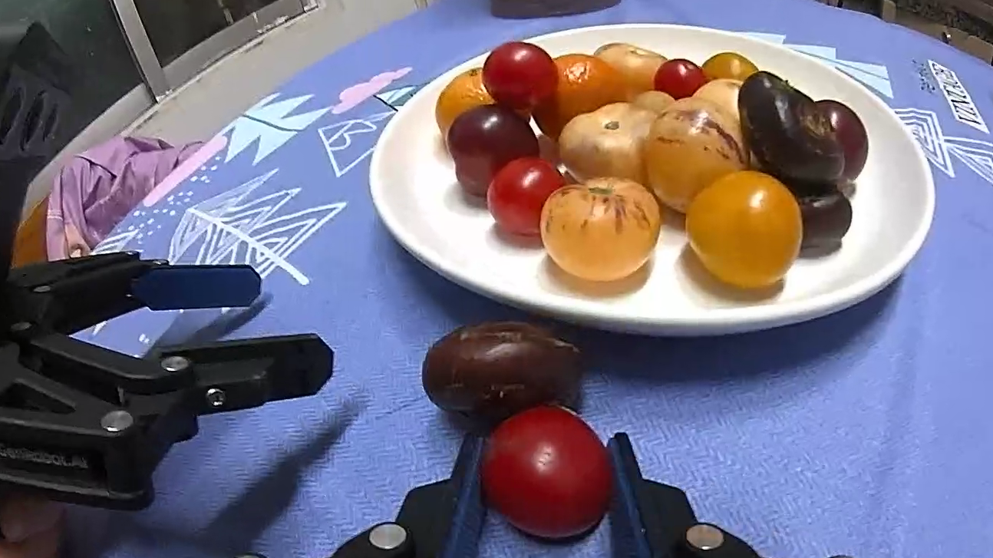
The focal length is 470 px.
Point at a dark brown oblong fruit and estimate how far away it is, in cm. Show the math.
Position in the image: (502, 374)
Edge pixels: (426, 393), (578, 349)
Size in pixels = sqrt((578 - 426)**2 + (393 - 349)**2) = 158 px
Actual size ~ 4.1 cm
Depth = focal length * actual size / size in pixels = 470 * 4.1 / 158 = 12.2 cm
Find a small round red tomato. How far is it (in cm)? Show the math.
Position in the image: (548, 472)
Edge pixels: (504, 519), (592, 430)
Size in pixels = sqrt((592 - 504)**2 + (519 - 430)**2) = 125 px
Actual size ~ 3.0 cm
Depth = focal length * actual size / size in pixels = 470 * 3.0 / 125 = 11.3 cm
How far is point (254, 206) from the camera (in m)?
0.26
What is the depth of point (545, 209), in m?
0.15
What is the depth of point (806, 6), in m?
0.42
